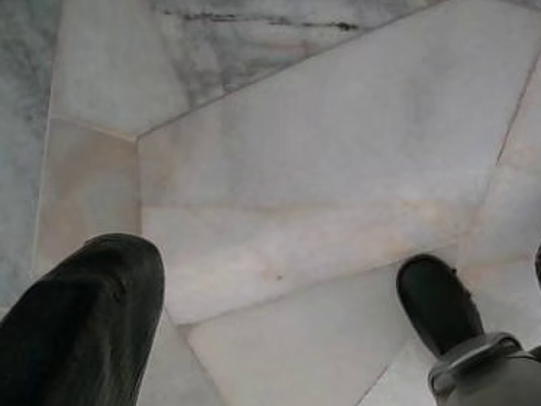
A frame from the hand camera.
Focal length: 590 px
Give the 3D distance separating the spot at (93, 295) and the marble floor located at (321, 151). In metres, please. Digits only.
0.595
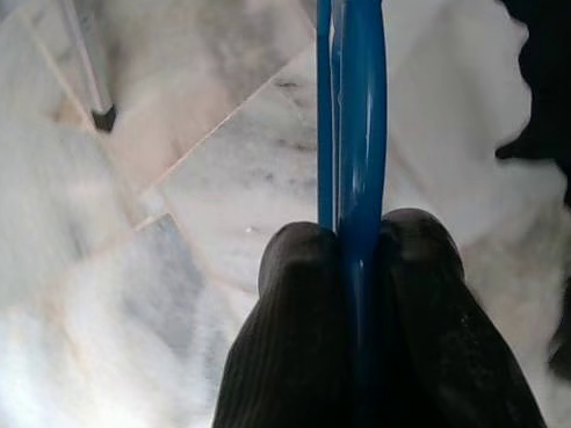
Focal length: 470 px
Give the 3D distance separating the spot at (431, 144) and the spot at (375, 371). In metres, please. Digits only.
0.599
